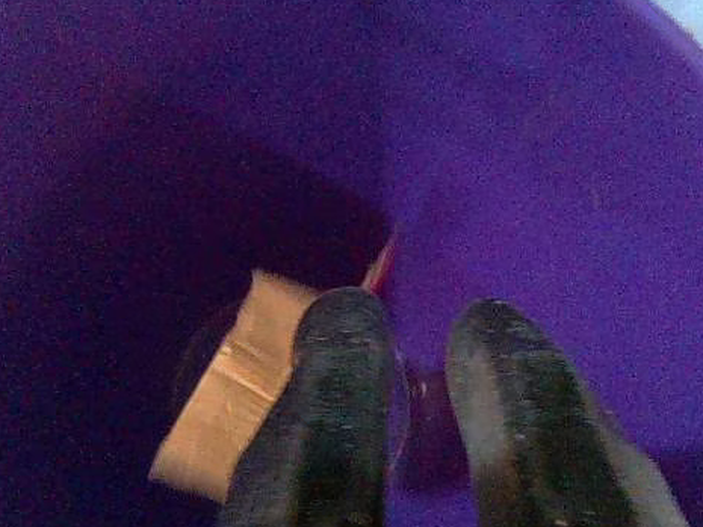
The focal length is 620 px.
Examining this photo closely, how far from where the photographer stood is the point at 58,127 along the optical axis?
0.192m

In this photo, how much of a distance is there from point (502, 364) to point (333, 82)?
19.5 cm

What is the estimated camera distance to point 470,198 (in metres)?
0.294

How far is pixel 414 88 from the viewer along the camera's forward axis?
248 millimetres

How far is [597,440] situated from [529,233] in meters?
0.227

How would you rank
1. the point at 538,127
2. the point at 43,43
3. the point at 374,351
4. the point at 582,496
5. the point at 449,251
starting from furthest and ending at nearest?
the point at 449,251 → the point at 538,127 → the point at 43,43 → the point at 374,351 → the point at 582,496

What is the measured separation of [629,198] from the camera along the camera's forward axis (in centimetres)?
22.3

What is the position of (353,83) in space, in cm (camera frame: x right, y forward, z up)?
(0.1, 24.9, 7.3)

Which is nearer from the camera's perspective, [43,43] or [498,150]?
[43,43]

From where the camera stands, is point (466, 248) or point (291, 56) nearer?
point (291, 56)

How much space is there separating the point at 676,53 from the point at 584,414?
0.517ft

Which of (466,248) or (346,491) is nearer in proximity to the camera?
(346,491)

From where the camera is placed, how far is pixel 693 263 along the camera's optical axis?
0.205 metres

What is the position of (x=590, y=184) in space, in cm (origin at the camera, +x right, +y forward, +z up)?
(9.4, 23.6, 3.1)

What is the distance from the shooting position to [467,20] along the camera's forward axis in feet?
0.688

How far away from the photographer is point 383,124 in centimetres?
27.2

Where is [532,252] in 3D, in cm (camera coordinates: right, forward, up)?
(8.6, 28.5, 0.5)

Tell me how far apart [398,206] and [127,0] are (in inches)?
7.06

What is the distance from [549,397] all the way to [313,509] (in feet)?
0.092

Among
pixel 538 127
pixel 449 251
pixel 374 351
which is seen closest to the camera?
pixel 374 351

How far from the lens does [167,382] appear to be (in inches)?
13.33

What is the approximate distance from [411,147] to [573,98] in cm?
8.4

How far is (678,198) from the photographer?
0.666ft
